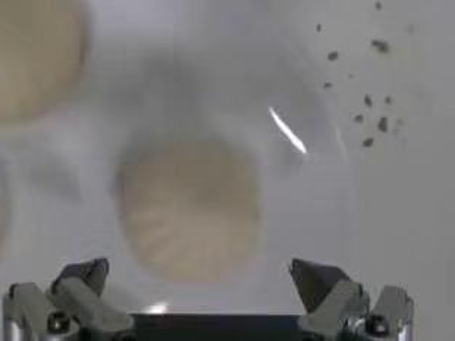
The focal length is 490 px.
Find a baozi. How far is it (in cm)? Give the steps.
Location: (188, 209)
Endpoints: (190, 135), (190, 281)
Size in pixels = 281 − 135 = 146 px
Real size ≈ 8.6 cm
Depth = focal length × real size / size in pixels = 490 × 8.6 / 146 = 28.9 cm
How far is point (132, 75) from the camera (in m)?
0.283
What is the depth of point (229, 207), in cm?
29.6
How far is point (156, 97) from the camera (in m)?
0.287
